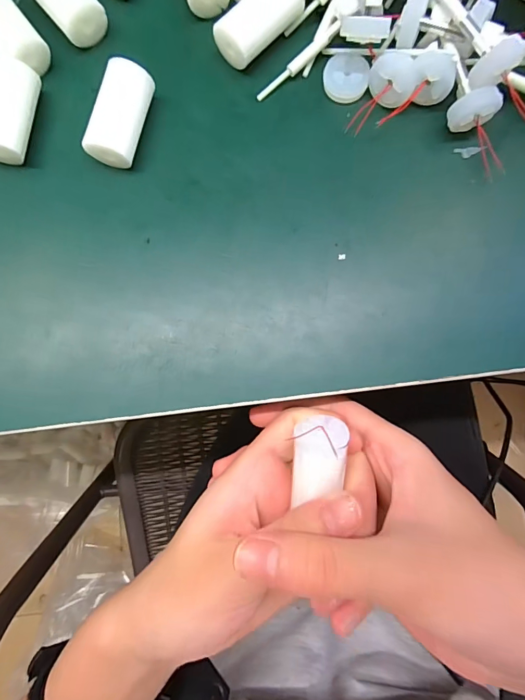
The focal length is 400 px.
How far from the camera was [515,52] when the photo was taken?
0.513 feet

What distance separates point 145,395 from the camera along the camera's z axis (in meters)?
0.17

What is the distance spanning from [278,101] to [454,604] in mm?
215

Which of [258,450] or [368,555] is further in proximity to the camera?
[258,450]

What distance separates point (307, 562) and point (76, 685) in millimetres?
154

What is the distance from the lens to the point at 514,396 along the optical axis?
0.89 meters

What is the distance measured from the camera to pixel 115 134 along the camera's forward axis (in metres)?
0.17

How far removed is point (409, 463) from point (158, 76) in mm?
208

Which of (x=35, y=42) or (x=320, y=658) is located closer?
(x=35, y=42)

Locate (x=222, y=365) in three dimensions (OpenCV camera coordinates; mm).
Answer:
(-18, 7, 173)

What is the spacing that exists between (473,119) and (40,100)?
0.20 metres

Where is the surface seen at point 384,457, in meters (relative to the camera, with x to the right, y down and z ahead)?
(0.050, 0.044, 0.163)

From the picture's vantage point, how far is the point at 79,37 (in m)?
0.18

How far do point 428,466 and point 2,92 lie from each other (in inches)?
9.53

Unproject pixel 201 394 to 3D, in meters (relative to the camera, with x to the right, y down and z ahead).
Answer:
(-0.027, 0.019, 0.172)

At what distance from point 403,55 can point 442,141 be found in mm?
40

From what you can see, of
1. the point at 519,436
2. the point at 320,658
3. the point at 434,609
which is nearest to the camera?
the point at 434,609

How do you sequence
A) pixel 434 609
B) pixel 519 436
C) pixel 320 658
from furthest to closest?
pixel 519 436 → pixel 320 658 → pixel 434 609

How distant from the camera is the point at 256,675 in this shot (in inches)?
11.25

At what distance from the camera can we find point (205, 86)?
188 millimetres

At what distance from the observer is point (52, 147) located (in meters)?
0.19

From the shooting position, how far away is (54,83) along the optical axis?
0.19 meters
